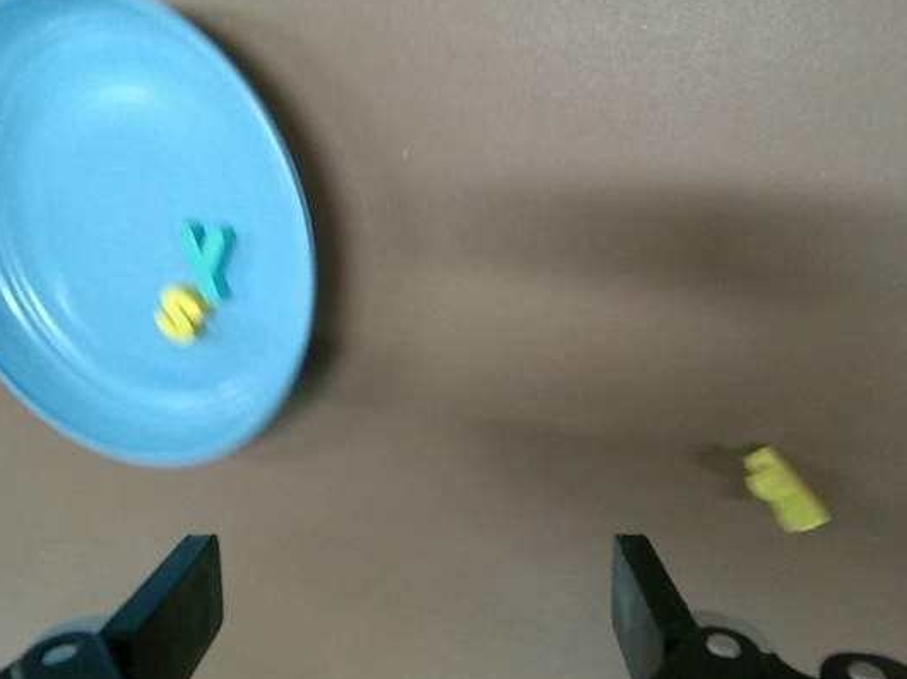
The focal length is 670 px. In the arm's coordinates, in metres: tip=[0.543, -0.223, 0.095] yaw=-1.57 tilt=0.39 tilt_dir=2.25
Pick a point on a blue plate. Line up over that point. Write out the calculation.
Blue plate: pixel (113, 214)
Going straight down, the gripper lands at: (513, 377)
Gap right in the image ≈ -0.176 m
Gap up in the image ≈ 0.057 m
Image right, in the arm's axes = (cos(yaw), sin(yaw)) = (cos(-1.57), sin(-1.57)) = (0.001, -1.000)
Image up, in the arm's axes = (-sin(yaw), cos(yaw)) = (1.000, 0.001)
Move = gap right * image right + gap up * image up = -0.176 * (0.001, -1.000) + 0.057 * (1.000, 0.001) = (0.057, 0.176) m
Goal = tip + move = (0.543, -0.223) + (0.057, 0.176) = (0.600, -0.047) m
Length of the move = sqrt(0.057^2 + 0.176^2) = 0.185 m
Lined up to begin with (within 0.02 m)? 0.185 >= 0.02, so no
